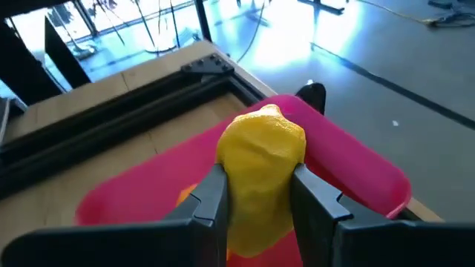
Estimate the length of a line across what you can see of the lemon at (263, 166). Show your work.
True size ≈ 6.1 cm
Endpoints: (257, 111), (272, 246)
Size in the image = √((272 − 257)² + (246 − 111)²) = 136 px
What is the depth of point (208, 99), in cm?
31.6
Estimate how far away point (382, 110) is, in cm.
142.9
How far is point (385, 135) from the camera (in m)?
1.301
